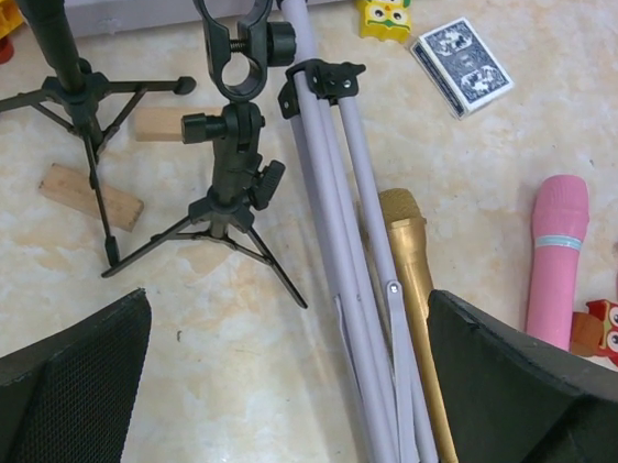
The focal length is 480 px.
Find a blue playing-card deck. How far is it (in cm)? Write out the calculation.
Position in the image: (464, 69)
Opposite edges: (437, 29), (486, 103)
Apparent size = sqrt((486 - 437)^2 + (103 - 29)^2) = 89 px
Actual size: about 8.9 cm
Depth = focal length * actual size / apparent size = 480 * 8.9 / 89 = 48.0 cm
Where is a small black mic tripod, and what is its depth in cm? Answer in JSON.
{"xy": [244, 186], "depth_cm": 25.9}
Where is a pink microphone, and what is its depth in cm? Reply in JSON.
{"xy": [561, 205], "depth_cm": 41.6}
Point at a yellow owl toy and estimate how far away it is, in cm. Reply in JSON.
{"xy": [383, 9], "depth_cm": 46.2}
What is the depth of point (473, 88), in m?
0.457
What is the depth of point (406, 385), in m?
0.331
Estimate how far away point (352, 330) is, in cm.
32.1
